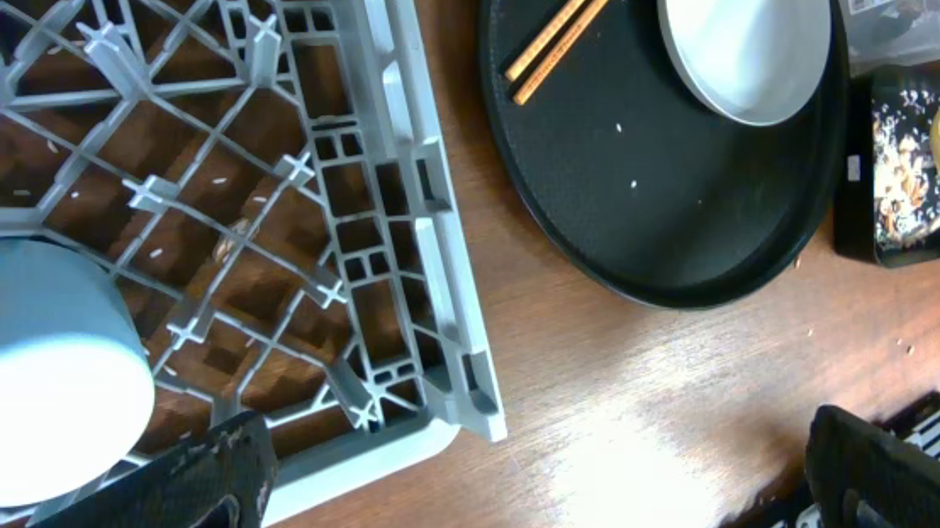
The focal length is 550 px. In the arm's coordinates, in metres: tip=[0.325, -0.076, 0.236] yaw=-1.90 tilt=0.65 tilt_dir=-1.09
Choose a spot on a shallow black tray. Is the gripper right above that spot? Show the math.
Shallow black tray: pixel (684, 240)
Going straight down, the gripper lands at: (343, 301)
Gap right in the picture ~ 0.259 m
Gap up in the picture ~ 0.038 m
Picture right, in the arm's axes = (cos(yaw), sin(yaw)) = (cos(-1.90), sin(-1.90)) = (-0.323, -0.946)
Picture up, in the arm's axes = (-sin(yaw), cos(yaw)) = (0.946, -0.323)
Move = gap right * picture right + gap up * picture up = 0.259 * (-0.323, -0.946) + 0.038 * (0.946, -0.323) = (-0.048, -0.257) m
New position = tip + move = (0.325, -0.076) + (-0.048, -0.257) = (0.277, -0.333) m
Length of the move = sqrt((-0.048)**2 + (-0.257)**2) = 0.261 m
Lined up (within 0.02 m)? 0.261 >= 0.02, so no
